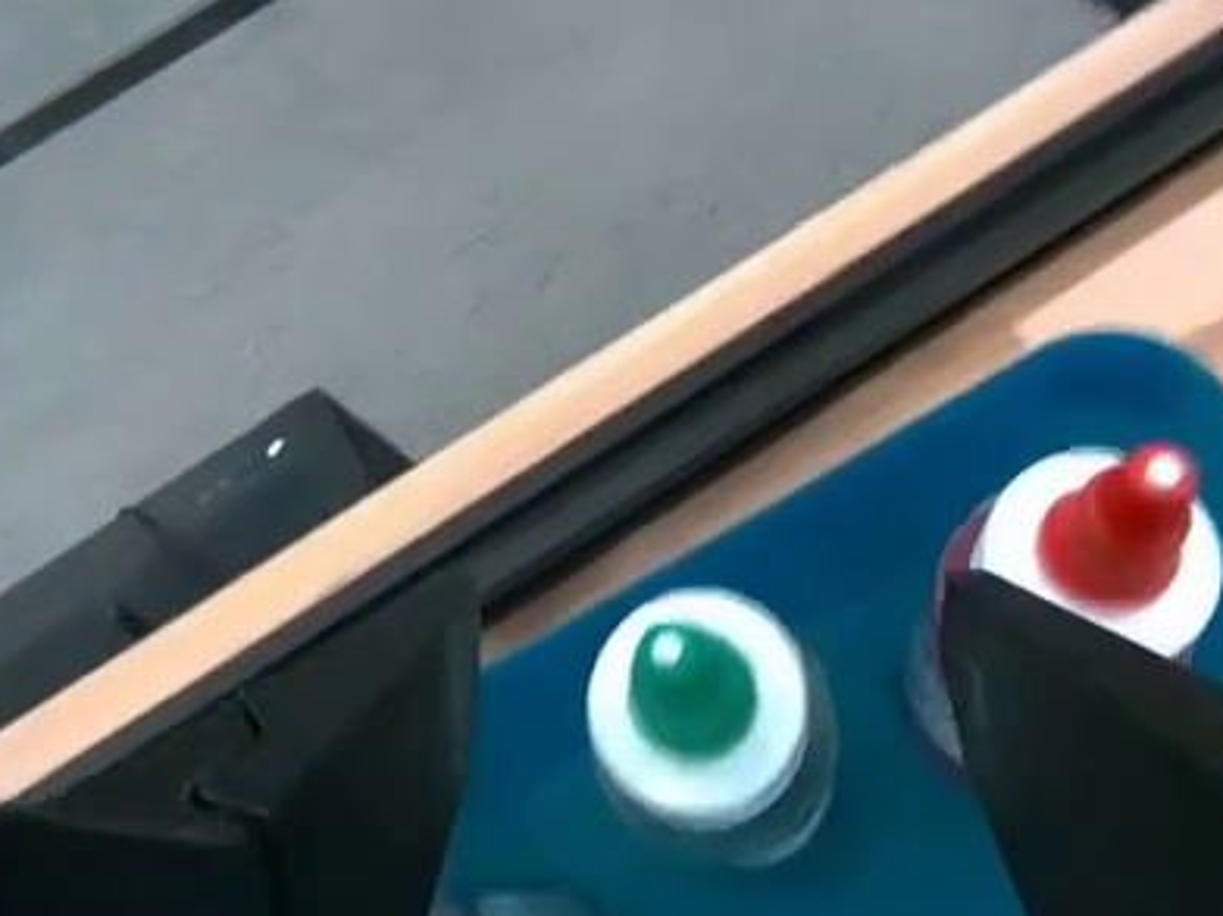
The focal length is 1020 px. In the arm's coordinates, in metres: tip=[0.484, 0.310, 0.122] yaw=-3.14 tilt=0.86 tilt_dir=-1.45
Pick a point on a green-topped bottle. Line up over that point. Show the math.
Green-topped bottle: pixel (695, 695)
Going straight down, the gripper lands at: (722, 637)
Gap right in the picture ≈ -0.003 m
Gap up in the picture ≈ -0.006 m
Picture right, in the arm's axes = (cos(yaw), sin(yaw)) = (cos(-3.14), sin(-3.14)) = (-1.000, -0.002)
Picture up, in the arm's axes = (-sin(yaw), cos(yaw)) = (0.002, -1.000)
Move = gap right · picture right + gap up · picture up = -0.003 · (-1.000, -0.002) + (-0.006) · (0.002, -1.000) = (0.003, 0.006) m
Goal = tip + move = (0.484, 0.310) + (0.003, 0.006) = (0.487, 0.316) m
Distance to move = √(0.003² + 0.006²) = 0.007 m
Lined up already (within 0.02 m)? 0.007 < 0.02, so yes
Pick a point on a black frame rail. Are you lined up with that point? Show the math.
Black frame rail: pixel (867, 314)
Going straight down, the gripper lands at: (722, 637)
Gap right in the picture ≈ 0.032 m
Gap up in the picture ≈ 0.099 m
Picture right, in the arm's axes = (cos(yaw), sin(yaw)) = (cos(-3.14), sin(-3.14)) = (-1.000, -0.002)
Picture up, in the arm's axes = (-sin(yaw), cos(yaw)) = (0.002, -1.000)
Move = gap right · picture right + gap up · picture up = 0.032 · (-1.000, -0.002) + 0.099 · (0.002, -1.000) = (-0.032, -0.099) m
Goal = tip + move = (0.484, 0.310) + (-0.032, -0.099) = (0.452, 0.211) m
Distance to move = √((-0.032)² + (-0.099)²) = 0.104 m
Lined up (within 0.02 m)? 0.104 ≥ 0.02, so no
